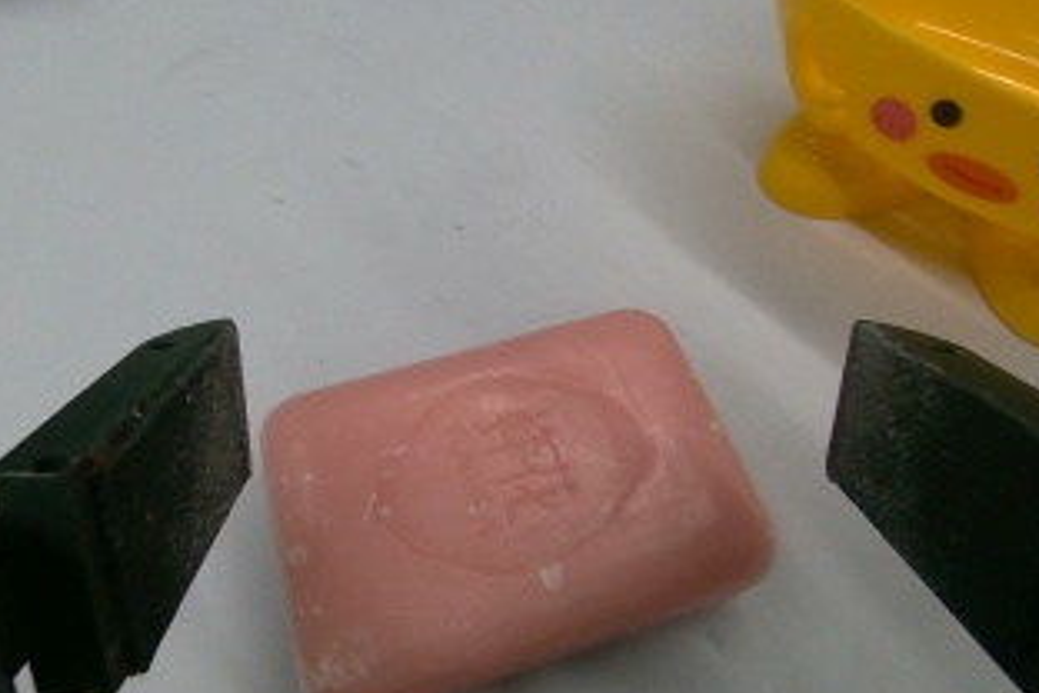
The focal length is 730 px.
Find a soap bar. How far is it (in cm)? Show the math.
Pixel: (517, 504)
Endpoints: (284, 572), (730, 444)
Span in the image = √((730 − 284)² + (572 − 444)²) = 464 px
Actual span ≈ 7.5 cm
Depth = focal length × actual span / span in the image = 730 × 7.5 / 464 = 11.8 cm
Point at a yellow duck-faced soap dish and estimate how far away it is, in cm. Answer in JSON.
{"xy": [987, 44], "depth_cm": 17.0}
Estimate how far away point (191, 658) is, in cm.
12.8
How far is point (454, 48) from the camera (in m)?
0.222
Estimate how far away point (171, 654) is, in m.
0.128
